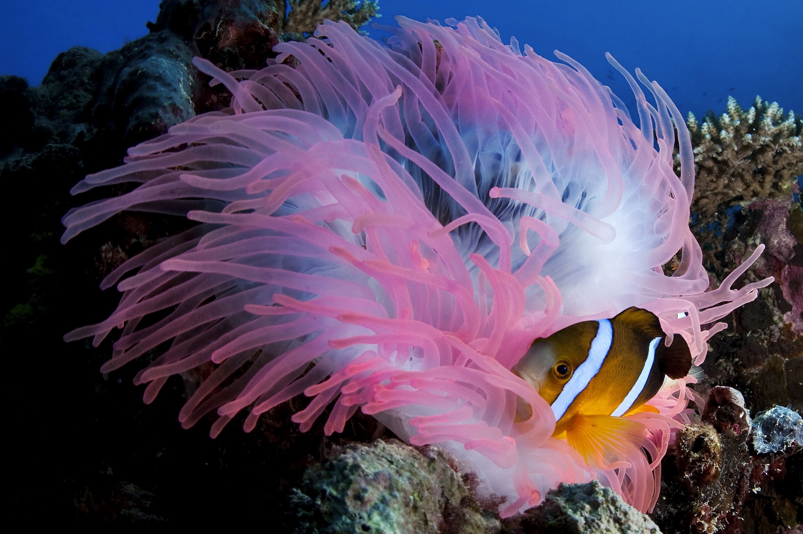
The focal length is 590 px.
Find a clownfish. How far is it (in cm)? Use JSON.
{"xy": [602, 380], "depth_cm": 30.5}
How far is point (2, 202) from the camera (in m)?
0.425
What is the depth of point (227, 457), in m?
0.305
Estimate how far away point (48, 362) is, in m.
0.339
